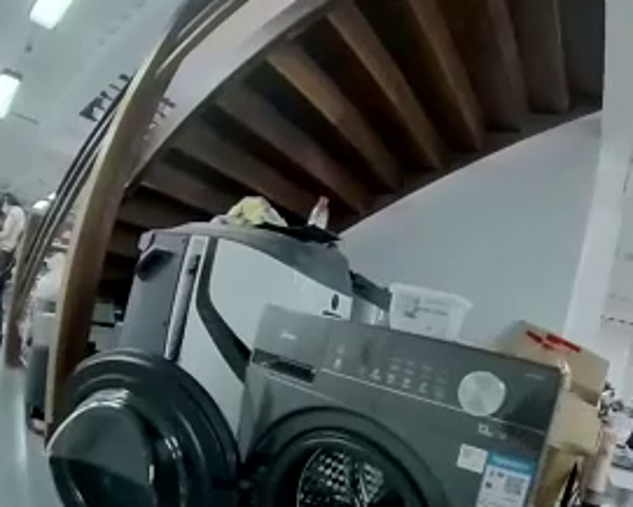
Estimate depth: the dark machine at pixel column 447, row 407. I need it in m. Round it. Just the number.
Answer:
0.4
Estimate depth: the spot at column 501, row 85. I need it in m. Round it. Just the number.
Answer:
1.7
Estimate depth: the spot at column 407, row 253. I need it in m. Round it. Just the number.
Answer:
2.2
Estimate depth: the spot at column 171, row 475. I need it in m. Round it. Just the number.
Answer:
0.6
